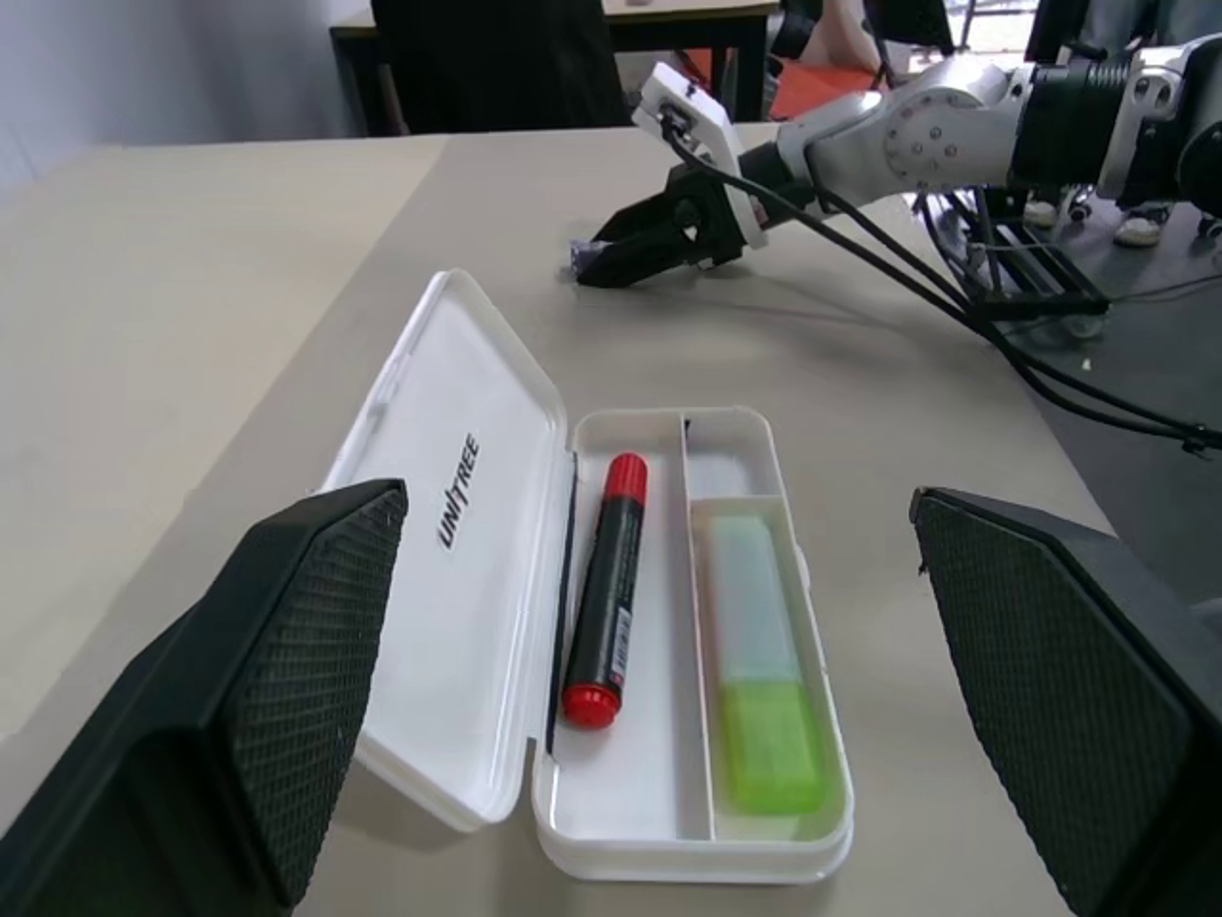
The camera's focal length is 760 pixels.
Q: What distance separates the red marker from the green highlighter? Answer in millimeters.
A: ~57 mm
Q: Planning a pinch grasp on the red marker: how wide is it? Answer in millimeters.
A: 16 mm
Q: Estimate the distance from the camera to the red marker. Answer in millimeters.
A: Its depth is about 258 mm.
